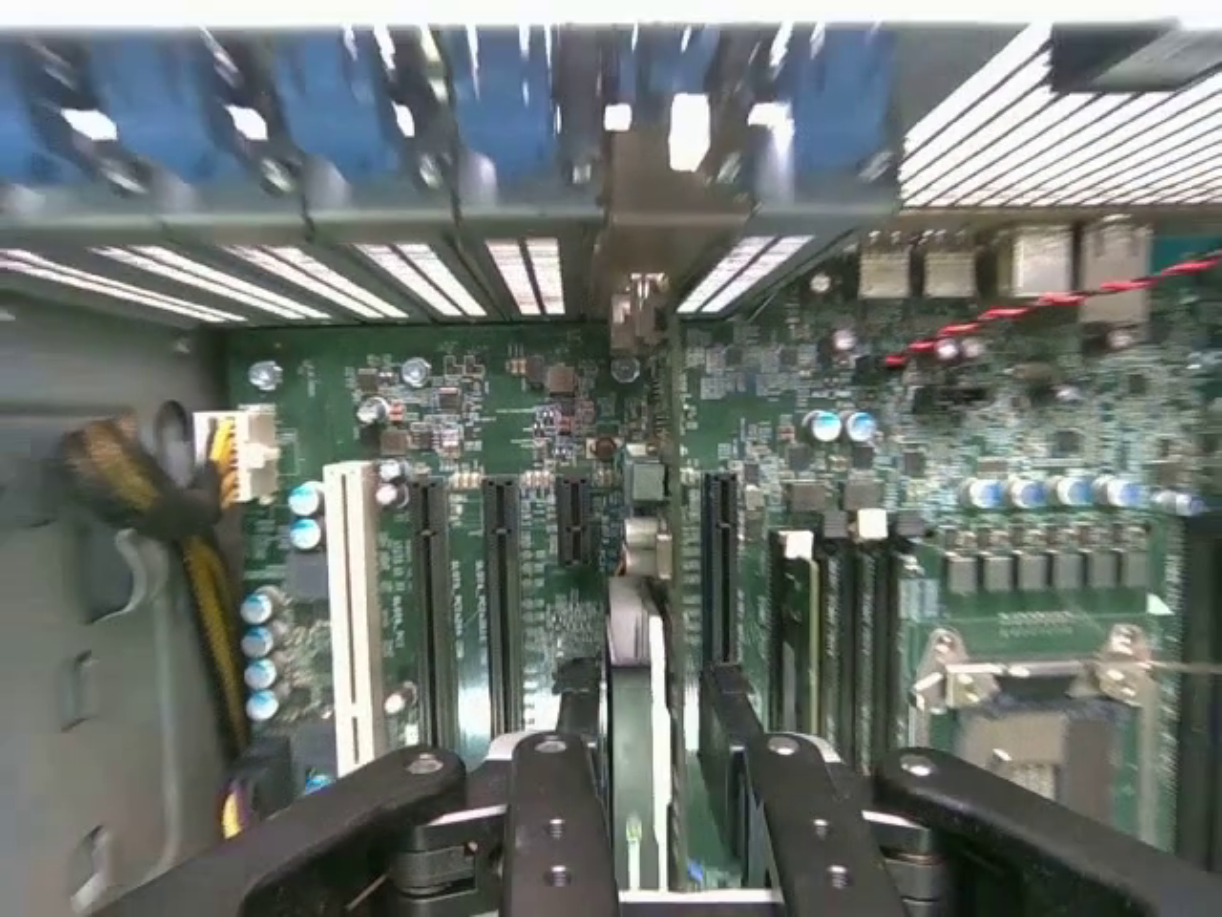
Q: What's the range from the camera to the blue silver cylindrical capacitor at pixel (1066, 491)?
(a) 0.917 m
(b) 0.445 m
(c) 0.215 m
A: (c) 0.215 m
